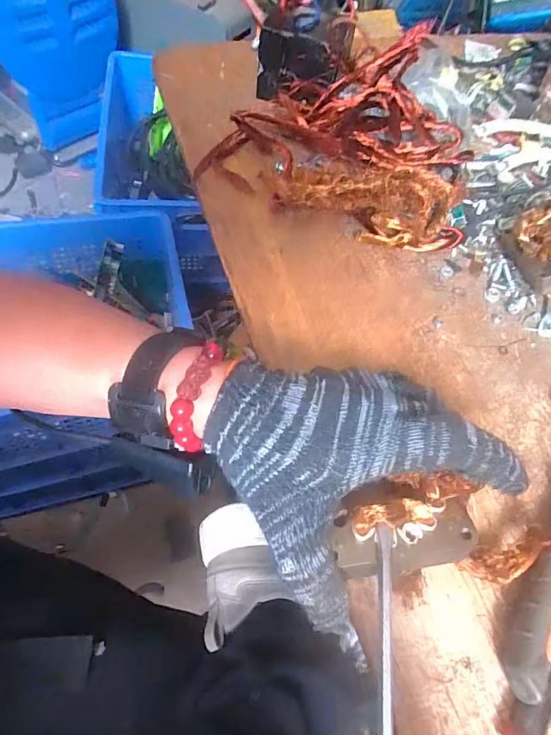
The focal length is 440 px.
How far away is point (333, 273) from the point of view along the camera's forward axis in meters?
0.362

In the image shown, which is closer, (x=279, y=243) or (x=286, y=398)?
(x=286, y=398)

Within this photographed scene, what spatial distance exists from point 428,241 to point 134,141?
1.078 metres

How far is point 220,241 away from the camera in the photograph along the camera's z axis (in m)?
0.376

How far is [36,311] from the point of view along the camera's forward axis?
0.907 ft

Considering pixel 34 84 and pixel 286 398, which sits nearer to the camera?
pixel 286 398

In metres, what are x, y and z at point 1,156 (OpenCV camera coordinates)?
(-0.837, -0.644, 1.344)

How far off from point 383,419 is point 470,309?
0.186 metres

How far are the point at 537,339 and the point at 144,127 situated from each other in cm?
114.5

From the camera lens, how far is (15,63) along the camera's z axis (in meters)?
1.181

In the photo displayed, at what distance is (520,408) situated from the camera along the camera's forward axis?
31.3 centimetres

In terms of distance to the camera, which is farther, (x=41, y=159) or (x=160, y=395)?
(x=41, y=159)

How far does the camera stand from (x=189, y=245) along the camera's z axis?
3.306 feet

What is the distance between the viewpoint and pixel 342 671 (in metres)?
0.331

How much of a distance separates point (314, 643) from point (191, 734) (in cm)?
10.5

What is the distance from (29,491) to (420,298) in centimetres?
73.5

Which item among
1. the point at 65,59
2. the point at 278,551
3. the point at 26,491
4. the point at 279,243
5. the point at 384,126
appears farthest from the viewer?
the point at 65,59

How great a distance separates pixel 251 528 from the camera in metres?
0.391

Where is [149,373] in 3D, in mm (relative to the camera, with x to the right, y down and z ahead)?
(-69, 3, 242)

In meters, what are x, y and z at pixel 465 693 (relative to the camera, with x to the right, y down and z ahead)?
(0.097, 0.167, 0.224)

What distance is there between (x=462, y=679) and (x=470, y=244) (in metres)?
0.328

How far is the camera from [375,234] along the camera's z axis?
1.234ft

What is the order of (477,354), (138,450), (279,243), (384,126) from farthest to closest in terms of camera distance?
(384,126) → (279,243) → (477,354) → (138,450)
